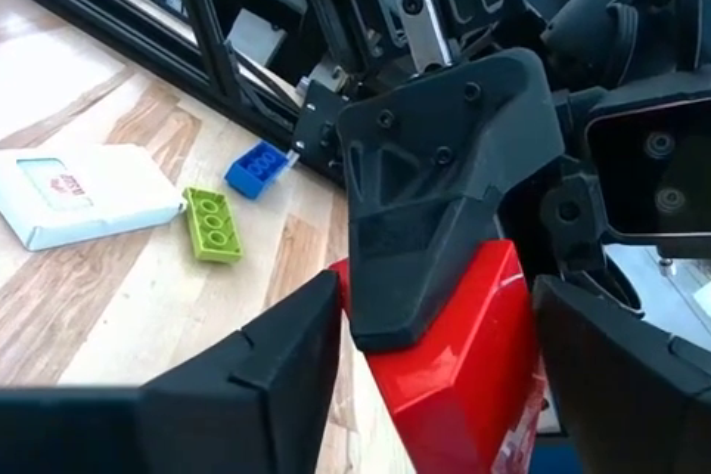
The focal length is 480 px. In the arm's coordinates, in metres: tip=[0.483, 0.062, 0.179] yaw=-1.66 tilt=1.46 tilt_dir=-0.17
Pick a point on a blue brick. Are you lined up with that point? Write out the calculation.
Blue brick: at (257, 166)
Going straight down, the gripper lands at: (440, 291)
Offset right in the image ≈ -0.051 m
Offset up in the image ≈ 0.307 m
Image right, in the arm's axes = (cos(yaw), sin(yaw)) = (cos(-1.66), sin(-1.66)) = (-0.089, -0.996)
Image up, in the arm's axes = (-sin(yaw), cos(yaw)) = (0.996, -0.089)
Move = offset right * image right + offset up * image up = -0.051 * (-0.089, -0.996) + 0.307 * (0.996, -0.089) = (0.310, 0.023) m
Target = tip + move = (0.483, 0.062) + (0.310, 0.023) = (0.793, 0.085) m
Length of the move = sqrt(0.310^2 + 0.023^2) = 0.311 m
Lined up (within 0.02 m)? 0.311 >= 0.02, so no
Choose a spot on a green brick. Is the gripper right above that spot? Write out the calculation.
Green brick: at (214, 238)
Going straight down, the gripper lands at: (440, 291)
Offset right in the image ≈ -0.048 m
Offset up in the image ≈ 0.209 m
Image right, in the arm's axes = (cos(yaw), sin(yaw)) = (cos(-1.66), sin(-1.66)) = (-0.089, -0.996)
Image up, in the arm's axes = (-sin(yaw), cos(yaw)) = (0.996, -0.089)
Move = offset right * image right + offset up * image up = -0.048 * (-0.089, -0.996) + 0.209 * (0.996, -0.089) = (0.212, 0.029) m
Target = tip + move = (0.483, 0.062) + (0.212, 0.029) = (0.695, 0.091) m
Length of the move = sqrt(0.212^2 + 0.029^2) = 0.214 m
Lined up (within 0.02 m)? 0.214 >= 0.02, so no
